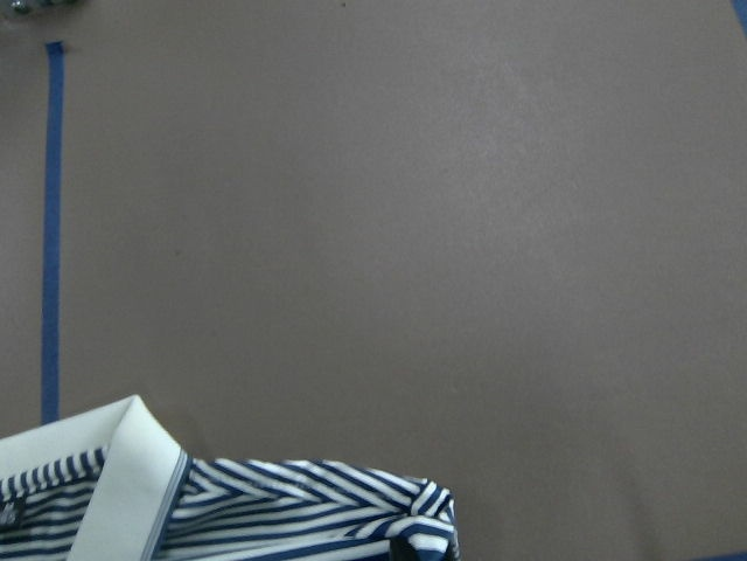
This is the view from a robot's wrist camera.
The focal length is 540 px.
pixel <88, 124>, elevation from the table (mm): 0
